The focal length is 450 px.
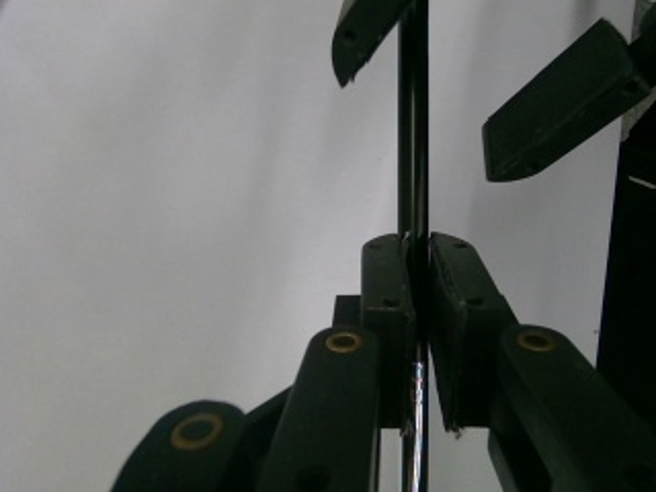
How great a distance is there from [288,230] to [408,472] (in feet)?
0.39

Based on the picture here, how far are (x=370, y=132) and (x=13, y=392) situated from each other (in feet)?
0.57

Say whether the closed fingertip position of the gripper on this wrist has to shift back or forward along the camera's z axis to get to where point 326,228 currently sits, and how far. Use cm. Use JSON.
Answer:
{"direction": "forward", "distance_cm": 8.1}

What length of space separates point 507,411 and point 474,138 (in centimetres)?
16.3

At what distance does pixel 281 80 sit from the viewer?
211 mm

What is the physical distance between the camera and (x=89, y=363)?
17.8 centimetres

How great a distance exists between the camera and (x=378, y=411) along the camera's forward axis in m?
0.06

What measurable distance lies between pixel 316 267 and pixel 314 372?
0.12 meters

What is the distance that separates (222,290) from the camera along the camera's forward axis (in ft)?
0.61

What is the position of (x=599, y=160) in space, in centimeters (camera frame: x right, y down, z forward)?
(13.2, -4.1, 20.4)

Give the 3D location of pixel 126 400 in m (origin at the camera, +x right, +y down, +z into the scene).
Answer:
(-0.075, 0.058, 0.174)

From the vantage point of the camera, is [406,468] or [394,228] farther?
[394,228]

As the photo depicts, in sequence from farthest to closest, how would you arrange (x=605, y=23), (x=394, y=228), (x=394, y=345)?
(x=394, y=228), (x=605, y=23), (x=394, y=345)

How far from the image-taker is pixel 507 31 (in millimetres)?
221

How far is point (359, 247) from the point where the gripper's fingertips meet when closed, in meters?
0.08

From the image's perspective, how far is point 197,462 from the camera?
53 mm

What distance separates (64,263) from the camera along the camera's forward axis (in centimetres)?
18.7

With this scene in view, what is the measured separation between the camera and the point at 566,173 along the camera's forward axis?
20.2 centimetres

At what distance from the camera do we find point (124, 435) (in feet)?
0.56

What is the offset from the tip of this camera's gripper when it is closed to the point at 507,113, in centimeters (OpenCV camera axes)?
(3.0, -4.4, 0.8)

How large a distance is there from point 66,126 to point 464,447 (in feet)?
0.70

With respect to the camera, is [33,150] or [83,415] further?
[33,150]

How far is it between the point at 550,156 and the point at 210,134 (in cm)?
14.7

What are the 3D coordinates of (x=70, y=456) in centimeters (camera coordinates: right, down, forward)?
(-9.3, 7.6, 16.9)

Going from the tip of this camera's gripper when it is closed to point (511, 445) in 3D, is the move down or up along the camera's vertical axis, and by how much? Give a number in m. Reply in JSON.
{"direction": "down", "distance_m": 0.023}

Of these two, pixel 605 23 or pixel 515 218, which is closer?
pixel 605 23

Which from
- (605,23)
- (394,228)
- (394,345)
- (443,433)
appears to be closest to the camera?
(394,345)
